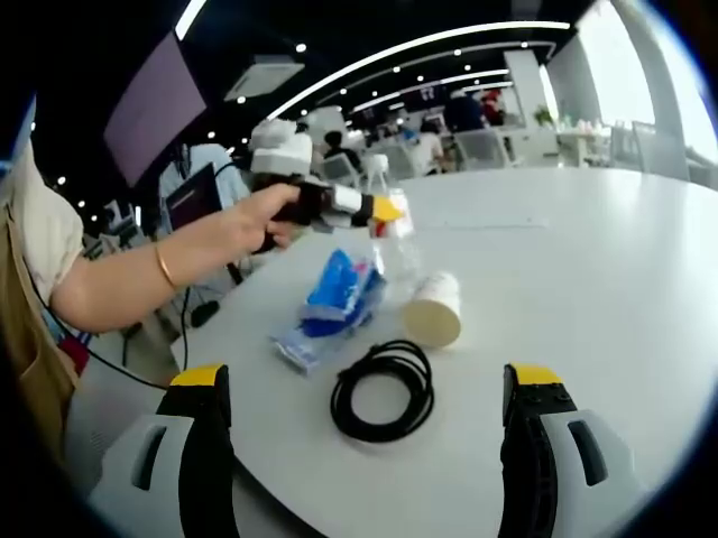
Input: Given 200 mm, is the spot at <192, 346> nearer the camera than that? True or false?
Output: false
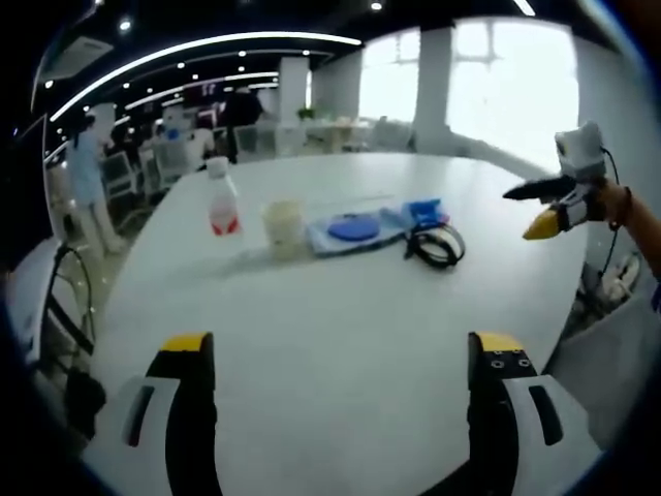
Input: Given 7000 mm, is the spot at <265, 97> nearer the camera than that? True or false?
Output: true
